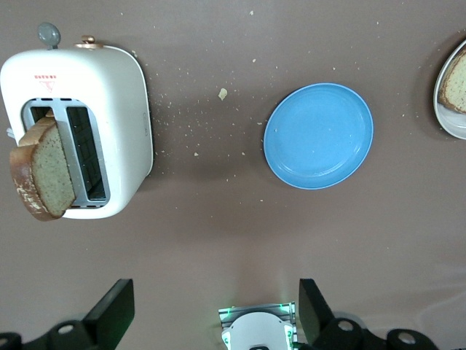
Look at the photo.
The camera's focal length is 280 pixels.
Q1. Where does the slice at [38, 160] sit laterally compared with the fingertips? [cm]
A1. The side-to-side move that centers the gripper on the slice at [38, 160] is 20.3 centimetres to the left.

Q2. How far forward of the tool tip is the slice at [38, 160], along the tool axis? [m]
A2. In the gripper's forward direction, the gap from the tips to the slice at [38, 160] measures 0.144 metres.

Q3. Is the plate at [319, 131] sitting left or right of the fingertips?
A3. With the gripper as reference, the plate at [319, 131] sits to the right.

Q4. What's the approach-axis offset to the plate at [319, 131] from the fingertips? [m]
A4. Along the tool axis, the plate at [319, 131] sits beyond the tool tip by 0.364 metres.

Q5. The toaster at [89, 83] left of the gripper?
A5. yes

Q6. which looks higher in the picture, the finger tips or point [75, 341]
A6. In the picture, the finger tips appear higher than point [75, 341].

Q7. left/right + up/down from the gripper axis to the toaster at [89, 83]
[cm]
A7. Aligning the claw with the toaster at [89, 83] in gripper coordinates takes 15.8 centimetres to the left and 15.7 centimetres up.

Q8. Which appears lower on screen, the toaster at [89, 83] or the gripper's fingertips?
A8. The gripper's fingertips are lower in the photo.

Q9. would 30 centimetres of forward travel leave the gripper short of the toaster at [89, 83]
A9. no

